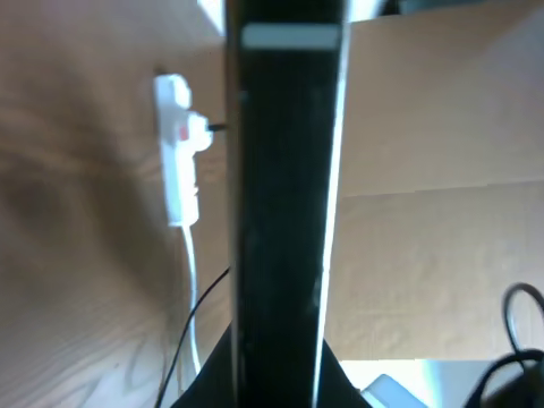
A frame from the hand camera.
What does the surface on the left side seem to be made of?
It seems to be made of wood.
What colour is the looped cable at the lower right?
The looped cable is black.
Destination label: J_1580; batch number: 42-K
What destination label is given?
J_1580
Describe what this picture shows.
A tall black object with a glossy face stands in the middle of the view, with a white power strip and a plug on a brown surface to its left and dark cables nearby.
Distance between the socket seen at (176, 147) and the point seen at (287, 204) please
[centimeters] Round it. Use a full sentence.
The real-world distance between the socket seen at (176, 147) and the point seen at (287, 204) is approximately 49 cm.
